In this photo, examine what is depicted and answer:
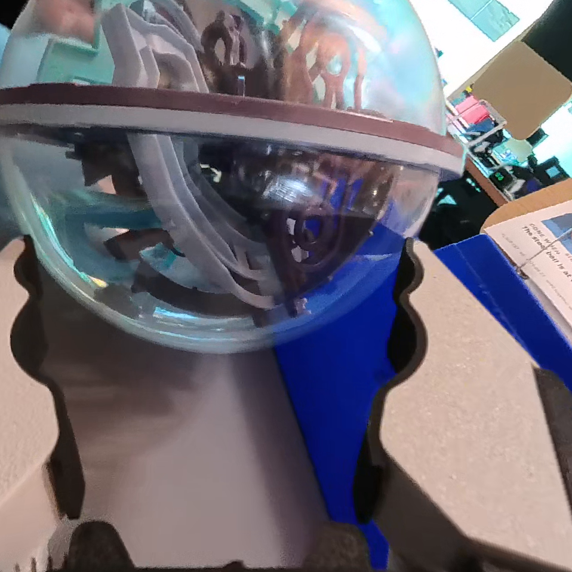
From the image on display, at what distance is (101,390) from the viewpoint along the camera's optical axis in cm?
17.4

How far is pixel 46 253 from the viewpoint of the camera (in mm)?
123

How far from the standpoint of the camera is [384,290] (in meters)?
0.228

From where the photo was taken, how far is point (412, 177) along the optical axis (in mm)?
125

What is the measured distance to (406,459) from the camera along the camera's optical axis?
2.88 inches

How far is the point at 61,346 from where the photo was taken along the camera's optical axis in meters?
0.172

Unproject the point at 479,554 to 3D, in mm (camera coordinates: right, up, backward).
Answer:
(23, -33, -64)

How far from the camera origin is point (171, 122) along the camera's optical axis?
0.311 feet

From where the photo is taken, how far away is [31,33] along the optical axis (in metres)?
0.120

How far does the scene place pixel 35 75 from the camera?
11.8cm
